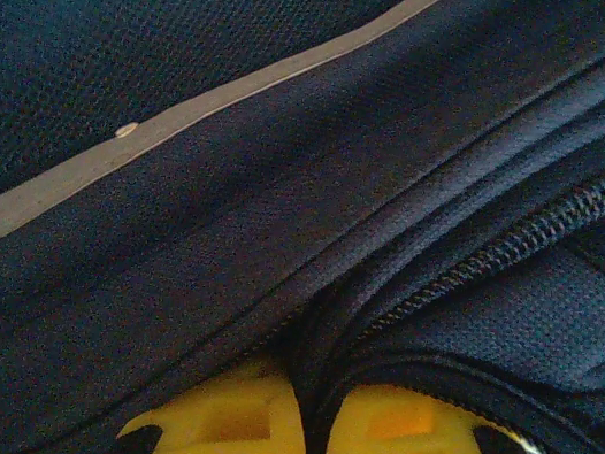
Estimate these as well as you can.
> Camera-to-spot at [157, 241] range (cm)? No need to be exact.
9
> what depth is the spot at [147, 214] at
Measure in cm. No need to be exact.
9
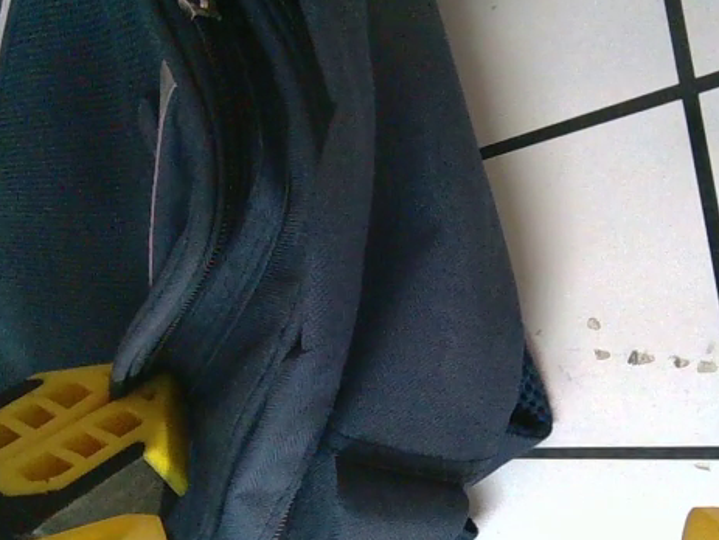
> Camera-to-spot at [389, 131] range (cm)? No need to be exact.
16
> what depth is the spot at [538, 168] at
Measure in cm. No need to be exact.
19
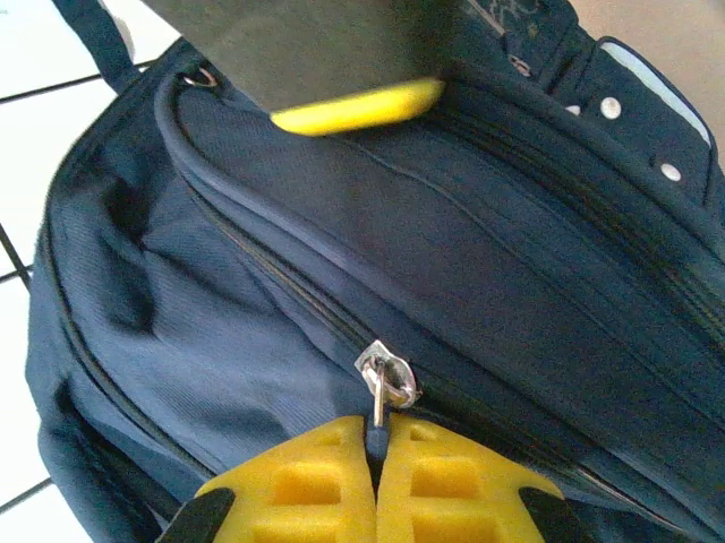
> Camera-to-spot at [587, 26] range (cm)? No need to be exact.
43
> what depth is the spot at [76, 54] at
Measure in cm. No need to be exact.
27
